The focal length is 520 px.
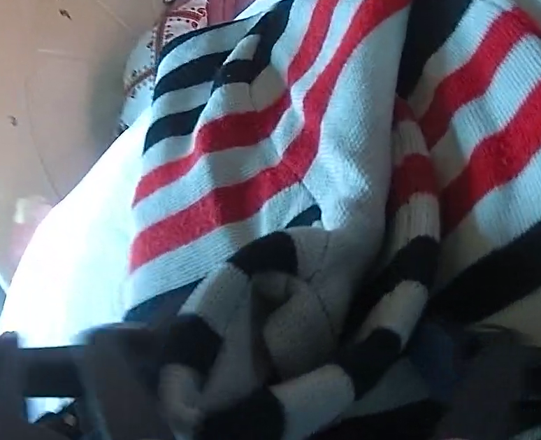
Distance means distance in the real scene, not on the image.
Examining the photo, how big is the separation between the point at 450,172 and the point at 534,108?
3.8cm

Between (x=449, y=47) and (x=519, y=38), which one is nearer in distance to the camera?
(x=519, y=38)

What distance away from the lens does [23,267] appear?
2.947ft

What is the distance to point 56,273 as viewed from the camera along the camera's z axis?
66.2cm

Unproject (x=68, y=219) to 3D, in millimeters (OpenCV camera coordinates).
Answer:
(-295, 2, 721)

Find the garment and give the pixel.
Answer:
[388, 126]

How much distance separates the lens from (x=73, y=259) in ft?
2.019

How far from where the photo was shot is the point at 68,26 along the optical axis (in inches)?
59.08

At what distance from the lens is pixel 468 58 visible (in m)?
0.177

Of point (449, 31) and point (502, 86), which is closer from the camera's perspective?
point (502, 86)

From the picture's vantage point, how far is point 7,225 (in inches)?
46.86

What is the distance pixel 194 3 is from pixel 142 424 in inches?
56.01

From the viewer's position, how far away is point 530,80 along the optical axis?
148 mm

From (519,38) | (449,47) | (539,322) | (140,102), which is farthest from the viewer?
(140,102)

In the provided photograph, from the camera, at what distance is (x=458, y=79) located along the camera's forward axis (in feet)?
0.588

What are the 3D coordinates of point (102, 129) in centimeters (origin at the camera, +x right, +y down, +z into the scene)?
(-49.7, -26.1, 146.6)

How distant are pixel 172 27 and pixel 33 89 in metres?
0.450

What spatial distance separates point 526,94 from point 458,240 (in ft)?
0.173
